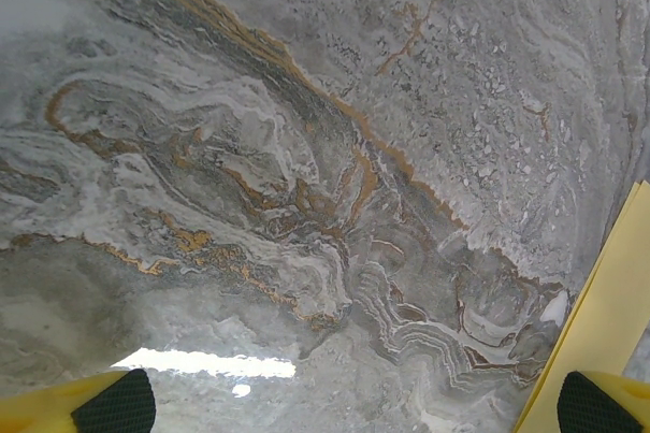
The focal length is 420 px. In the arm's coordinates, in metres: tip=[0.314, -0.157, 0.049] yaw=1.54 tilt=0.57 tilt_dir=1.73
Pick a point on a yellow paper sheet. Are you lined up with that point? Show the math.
Yellow paper sheet: at (646, 246)
Where the gripper would land: (286, 319)
Offset right in the picture ~ 0.213 m
Offset up in the picture ~ -0.019 m, ignoring height (the point only appears above the landing spot because of the viewpoint)
Picture right, in the arm's axes = (cos(yaw), sin(yaw)) = (cos(1.54), sin(1.54)) = (0.031, 1.000)
Picture up, in the arm's axes = (-sin(yaw), cos(yaw)) = (-1.000, 0.031)
Move = offset right * picture right + offset up * picture up = 0.213 * (0.031, 1.000) + (-0.019) * (-1.000, 0.031) = (0.026, 0.212) m
Target = tip + move = (0.314, -0.157) + (0.026, 0.212) = (0.340, 0.055) m
Length of the move = sqrt(0.026**2 + 0.212**2) = 0.214 m
Lined up (within 0.02 m)? 0.214 >= 0.02, so no
